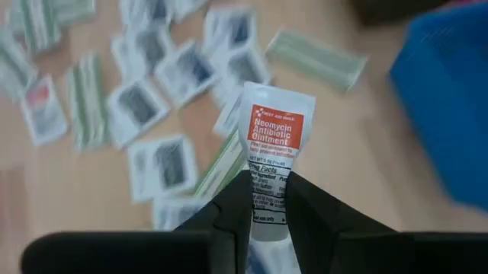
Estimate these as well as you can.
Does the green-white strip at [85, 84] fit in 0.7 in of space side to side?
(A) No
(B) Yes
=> (A) No
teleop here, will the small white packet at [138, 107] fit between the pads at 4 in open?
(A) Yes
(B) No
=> (A) Yes
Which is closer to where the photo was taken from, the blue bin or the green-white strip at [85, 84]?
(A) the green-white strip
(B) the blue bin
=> (B) the blue bin
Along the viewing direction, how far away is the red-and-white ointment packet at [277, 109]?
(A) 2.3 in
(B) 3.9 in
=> (B) 3.9 in
